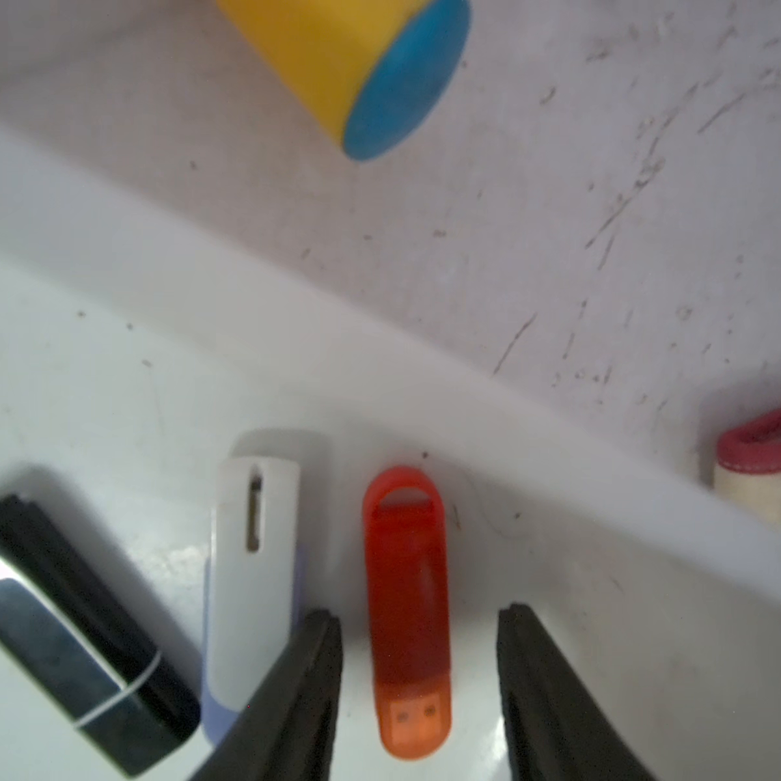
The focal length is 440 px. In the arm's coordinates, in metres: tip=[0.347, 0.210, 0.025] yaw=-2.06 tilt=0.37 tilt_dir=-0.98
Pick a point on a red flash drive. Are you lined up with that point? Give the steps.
Red flash drive: pixel (405, 511)
Spot straight below the gripper: (420, 633)
Offset right in the image: about -0.004 m
Offset up in the image: about 0.026 m
Image right, in the arm's axes = (cos(yaw), sin(yaw)) = (cos(-2.06), sin(-2.06)) = (-0.470, -0.883)
Image up, in the arm's axes = (-sin(yaw), cos(yaw)) = (0.883, -0.470)
Move = offset right * image right + offset up * image up = -0.004 * (-0.470, -0.883) + 0.026 * (0.883, -0.470) = (0.025, -0.009) m
Goal = tip + move = (0.347, 0.210) + (0.025, -0.009) = (0.372, 0.201) m
Length of the move = sqrt(0.025^2 + (-0.009)^2) = 0.027 m
Lined up (within 0.02 m)? 0.027 >= 0.02, so no
